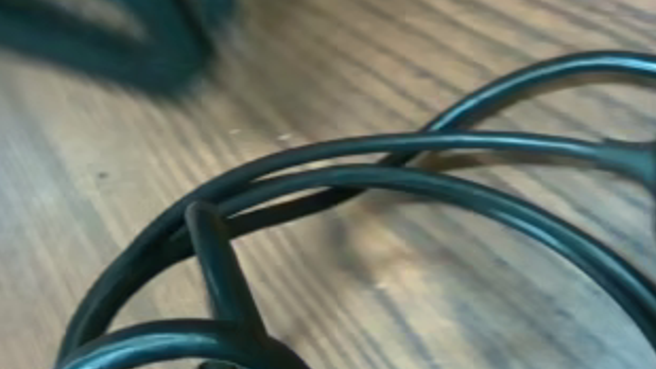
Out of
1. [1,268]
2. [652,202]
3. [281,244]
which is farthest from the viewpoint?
[1,268]

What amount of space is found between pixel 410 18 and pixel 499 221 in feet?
0.212

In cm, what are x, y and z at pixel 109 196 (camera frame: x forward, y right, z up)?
(24.2, -7.7, -0.4)

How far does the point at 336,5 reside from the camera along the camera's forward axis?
0.206m

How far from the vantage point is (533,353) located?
150 millimetres

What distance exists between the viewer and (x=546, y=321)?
15.1 centimetres

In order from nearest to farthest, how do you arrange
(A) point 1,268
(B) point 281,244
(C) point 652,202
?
(C) point 652,202 → (B) point 281,244 → (A) point 1,268

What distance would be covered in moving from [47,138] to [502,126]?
18.3cm

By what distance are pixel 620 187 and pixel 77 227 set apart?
7.23 inches

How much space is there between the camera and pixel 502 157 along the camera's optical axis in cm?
16.6

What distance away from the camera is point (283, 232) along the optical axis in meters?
0.196

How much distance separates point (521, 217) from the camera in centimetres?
15.4

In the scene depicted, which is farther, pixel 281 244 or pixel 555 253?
pixel 281 244

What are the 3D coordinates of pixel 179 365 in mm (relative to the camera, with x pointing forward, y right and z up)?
(206, -45, -55)

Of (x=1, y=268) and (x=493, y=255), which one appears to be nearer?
(x=493, y=255)

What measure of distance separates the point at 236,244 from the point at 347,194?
0.137 ft

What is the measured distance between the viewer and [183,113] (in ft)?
0.758

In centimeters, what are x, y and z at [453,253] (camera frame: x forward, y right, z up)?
(16.7, 3.1, -1.7)

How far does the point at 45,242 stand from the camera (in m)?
0.257

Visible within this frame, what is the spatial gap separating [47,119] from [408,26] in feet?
0.515

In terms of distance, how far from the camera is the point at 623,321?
14.2 centimetres

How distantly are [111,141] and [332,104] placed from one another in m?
0.094
